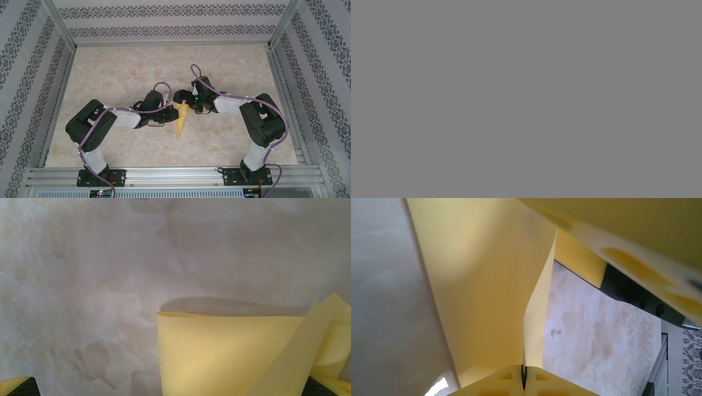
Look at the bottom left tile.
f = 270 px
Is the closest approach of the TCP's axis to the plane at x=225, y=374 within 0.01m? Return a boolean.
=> False
